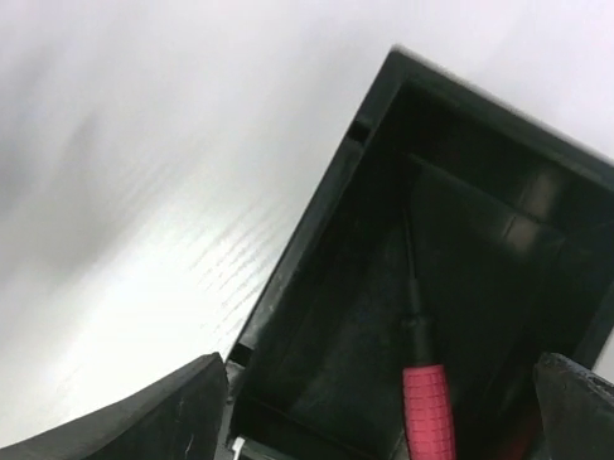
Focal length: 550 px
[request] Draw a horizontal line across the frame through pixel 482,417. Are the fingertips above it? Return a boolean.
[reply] True.
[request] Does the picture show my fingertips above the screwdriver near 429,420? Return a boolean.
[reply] True.
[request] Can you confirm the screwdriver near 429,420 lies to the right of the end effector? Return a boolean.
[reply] True
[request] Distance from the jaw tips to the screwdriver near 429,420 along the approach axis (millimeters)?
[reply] 35 mm.
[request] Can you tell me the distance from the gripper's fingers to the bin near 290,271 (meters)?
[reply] 0.060 m.
